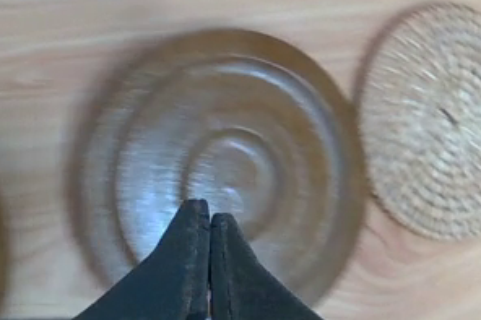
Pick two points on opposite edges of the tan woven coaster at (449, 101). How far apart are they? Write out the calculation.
Real size ≈ 9.9 cm
Opposite edges: (448, 4), (448, 237)
Size in the image = 237 − 4 = 233 px
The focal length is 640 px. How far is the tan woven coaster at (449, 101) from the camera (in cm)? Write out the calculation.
Depth = focal length × real size / size in the image = 640 × 9.9 / 233 = 27.2 cm
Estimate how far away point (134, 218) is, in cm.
21.0
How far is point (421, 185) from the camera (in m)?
0.26
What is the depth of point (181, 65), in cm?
21.5
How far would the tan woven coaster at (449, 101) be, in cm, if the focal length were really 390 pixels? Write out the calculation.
Depth = focal length × real size / size in the image = 390 × 9.9 / 233 = 16.6 cm
